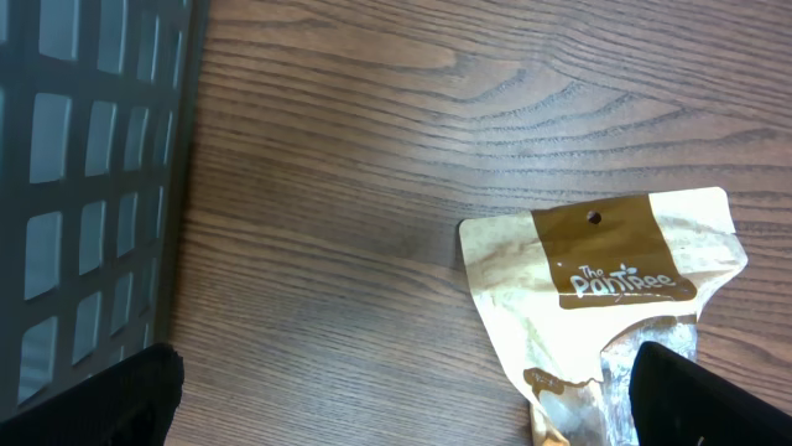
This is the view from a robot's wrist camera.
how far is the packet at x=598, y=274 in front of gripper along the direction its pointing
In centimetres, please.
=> Looks like 11.0 centimetres.
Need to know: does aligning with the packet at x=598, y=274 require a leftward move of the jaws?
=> No.
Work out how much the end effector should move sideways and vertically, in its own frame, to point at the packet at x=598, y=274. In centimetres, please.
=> The gripper should go 10.8 centimetres to the right and 4.6 centimetres down.
